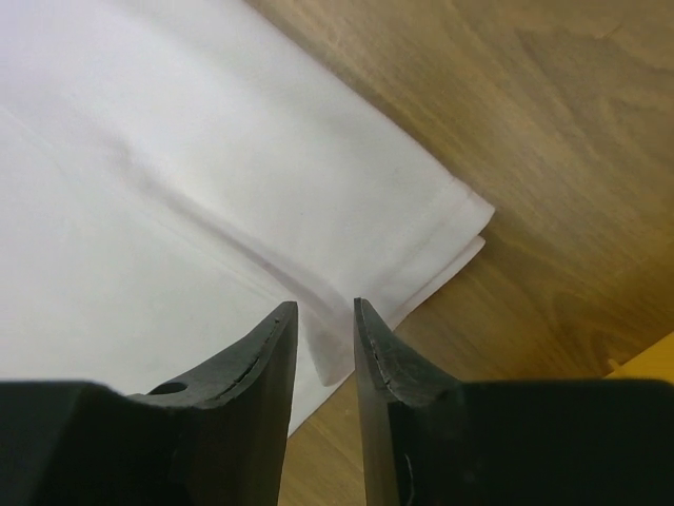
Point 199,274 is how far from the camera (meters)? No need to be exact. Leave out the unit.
0.20
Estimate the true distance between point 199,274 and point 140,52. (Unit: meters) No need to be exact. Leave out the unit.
0.10
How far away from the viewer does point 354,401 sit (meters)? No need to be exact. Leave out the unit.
0.20
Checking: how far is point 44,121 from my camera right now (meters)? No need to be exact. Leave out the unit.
0.20
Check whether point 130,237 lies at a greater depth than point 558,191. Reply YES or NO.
YES
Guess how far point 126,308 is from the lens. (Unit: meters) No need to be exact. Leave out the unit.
0.21
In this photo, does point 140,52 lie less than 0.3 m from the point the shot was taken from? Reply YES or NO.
YES
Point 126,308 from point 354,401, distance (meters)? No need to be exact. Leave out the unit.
0.13
